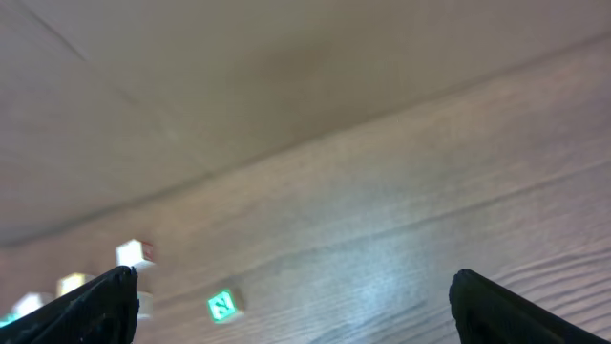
Q1. From where this photo was taken, how far away is the spot at pixel column 190, row 139? Answer in millimeters. Answer in JSON.
A1. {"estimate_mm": 390}

Q2. what's the real distance the spot at pixel column 506, row 139 to the spot at pixel column 190, row 196
Answer in millimeters. Answer in JSON.
A2. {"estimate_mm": 461}

Q3. Next: the spot at pixel column 409, row 276 or the spot at pixel column 190, row 196, which is closer to the camera? Answer in JSON.
A3. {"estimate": "spot at pixel column 409, row 276"}

